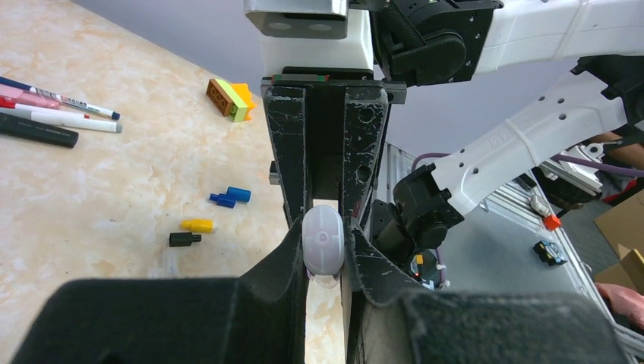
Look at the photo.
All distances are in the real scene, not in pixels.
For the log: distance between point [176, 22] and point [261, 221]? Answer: 0.464 m
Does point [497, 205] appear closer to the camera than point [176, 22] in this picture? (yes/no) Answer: No
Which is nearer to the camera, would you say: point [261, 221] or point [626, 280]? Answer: Point [261, 221]
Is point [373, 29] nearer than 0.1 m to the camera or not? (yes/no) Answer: No
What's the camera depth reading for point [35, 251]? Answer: 0.305 m
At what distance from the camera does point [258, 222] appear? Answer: 0.446 m
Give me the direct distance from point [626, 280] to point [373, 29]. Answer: 3.012 m
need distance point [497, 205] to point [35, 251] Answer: 0.850 m
